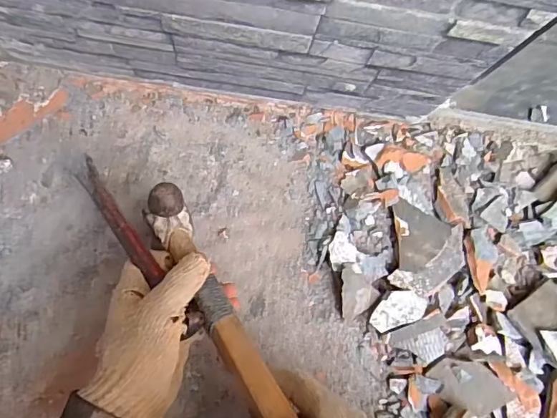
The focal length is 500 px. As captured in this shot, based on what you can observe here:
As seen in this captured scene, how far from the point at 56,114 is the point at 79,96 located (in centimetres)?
2.8

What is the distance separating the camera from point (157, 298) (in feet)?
1.17

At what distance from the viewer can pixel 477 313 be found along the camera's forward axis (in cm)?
50.1

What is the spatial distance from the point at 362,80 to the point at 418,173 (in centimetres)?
13.9

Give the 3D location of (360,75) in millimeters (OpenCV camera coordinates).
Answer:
(67, -110, 409)

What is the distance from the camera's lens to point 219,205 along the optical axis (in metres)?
0.50

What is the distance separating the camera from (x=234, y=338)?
36.6 cm

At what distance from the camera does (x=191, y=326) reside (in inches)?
14.55

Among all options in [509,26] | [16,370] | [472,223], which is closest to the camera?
[509,26]

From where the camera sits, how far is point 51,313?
467 millimetres

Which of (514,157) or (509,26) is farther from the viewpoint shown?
(514,157)

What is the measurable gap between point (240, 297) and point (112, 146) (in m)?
0.20

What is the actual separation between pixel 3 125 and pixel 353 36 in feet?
1.11

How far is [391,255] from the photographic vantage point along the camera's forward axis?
0.50m

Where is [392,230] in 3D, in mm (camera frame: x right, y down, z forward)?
(116, 22, 506)

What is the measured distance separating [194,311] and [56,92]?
0.844ft

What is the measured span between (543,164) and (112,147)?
1.464ft

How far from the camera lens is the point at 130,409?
0.33 m

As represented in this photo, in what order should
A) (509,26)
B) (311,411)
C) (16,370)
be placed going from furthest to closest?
(16,370) > (311,411) > (509,26)

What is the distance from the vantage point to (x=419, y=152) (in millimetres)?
516

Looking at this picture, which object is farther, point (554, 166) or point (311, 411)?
point (554, 166)

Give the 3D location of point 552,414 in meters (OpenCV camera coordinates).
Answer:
(0.262, 0.197, 0.477)

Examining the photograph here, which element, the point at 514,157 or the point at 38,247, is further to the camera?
the point at 514,157
